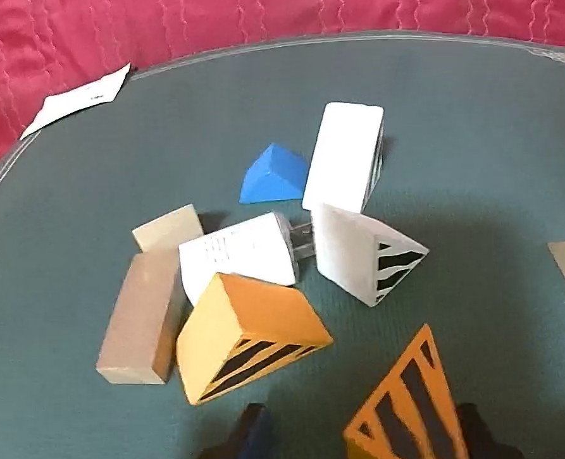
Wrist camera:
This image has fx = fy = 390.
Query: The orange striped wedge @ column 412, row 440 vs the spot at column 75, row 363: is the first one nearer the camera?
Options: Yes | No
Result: Yes
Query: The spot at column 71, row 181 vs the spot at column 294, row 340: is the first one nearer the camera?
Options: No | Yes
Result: No
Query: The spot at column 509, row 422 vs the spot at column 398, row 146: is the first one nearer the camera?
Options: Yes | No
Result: Yes
